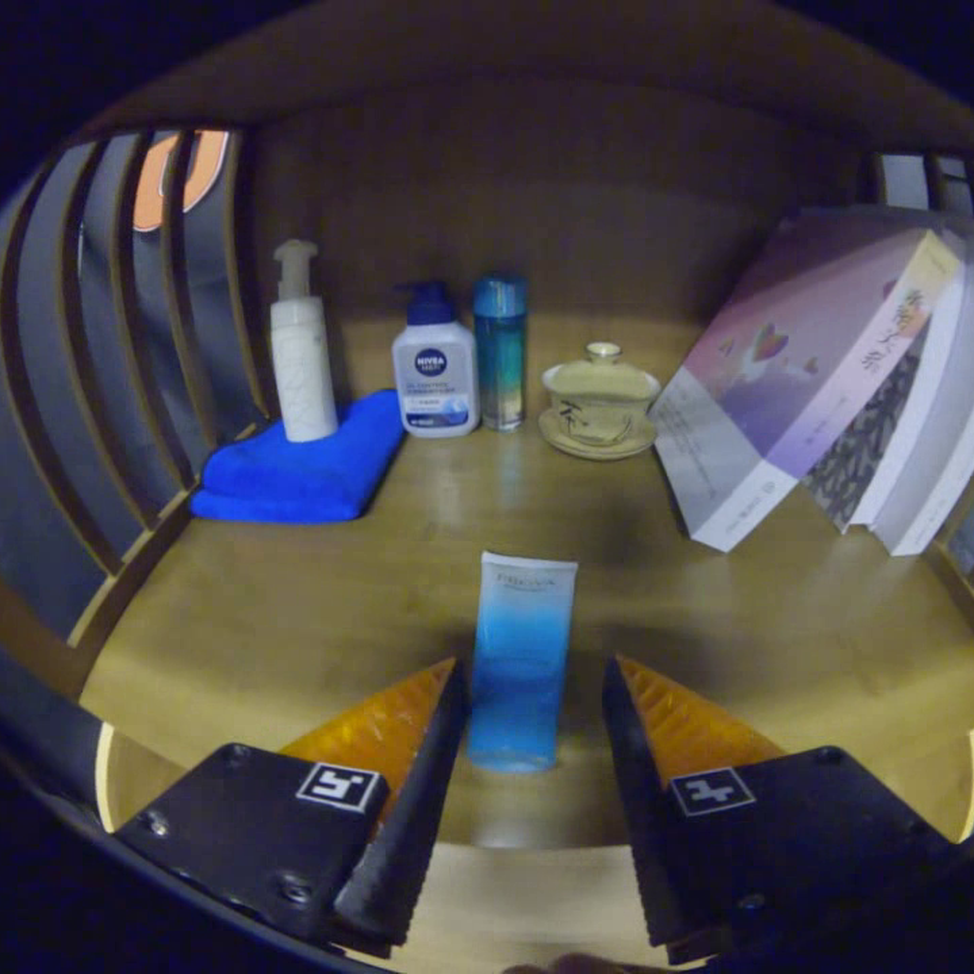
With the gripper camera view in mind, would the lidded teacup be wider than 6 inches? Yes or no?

no

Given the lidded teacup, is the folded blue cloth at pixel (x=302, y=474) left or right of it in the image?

left

